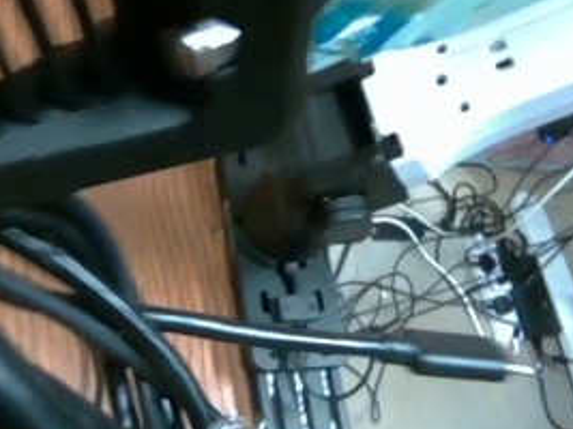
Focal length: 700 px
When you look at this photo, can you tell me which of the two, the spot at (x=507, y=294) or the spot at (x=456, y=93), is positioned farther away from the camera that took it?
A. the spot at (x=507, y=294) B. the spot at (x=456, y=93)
A
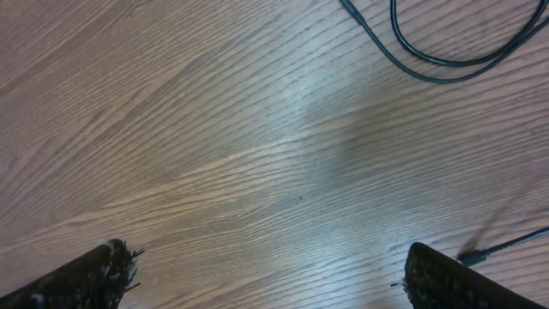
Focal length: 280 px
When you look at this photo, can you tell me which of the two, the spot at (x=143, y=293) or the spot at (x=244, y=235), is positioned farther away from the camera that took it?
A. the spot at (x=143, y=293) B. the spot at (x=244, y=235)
A
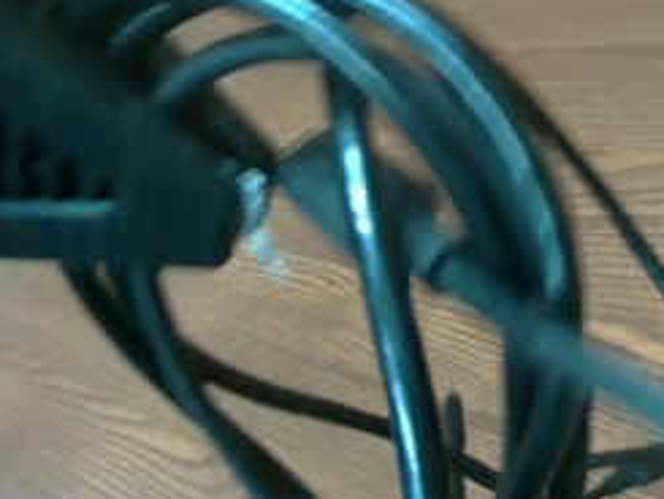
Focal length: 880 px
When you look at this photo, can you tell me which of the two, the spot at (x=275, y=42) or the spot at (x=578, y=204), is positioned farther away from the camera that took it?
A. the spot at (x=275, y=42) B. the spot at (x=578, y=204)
B
